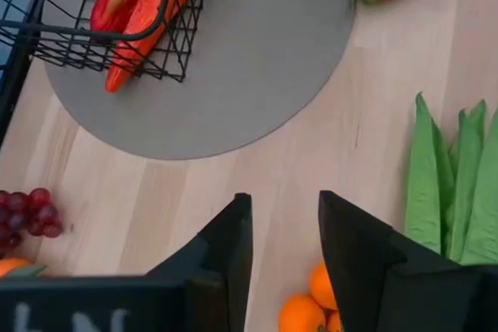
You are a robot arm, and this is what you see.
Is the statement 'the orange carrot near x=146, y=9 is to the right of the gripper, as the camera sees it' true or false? False
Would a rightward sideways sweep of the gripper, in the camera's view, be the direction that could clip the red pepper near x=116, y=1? No
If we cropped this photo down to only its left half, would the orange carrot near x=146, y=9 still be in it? Yes
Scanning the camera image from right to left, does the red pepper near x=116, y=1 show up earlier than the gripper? No
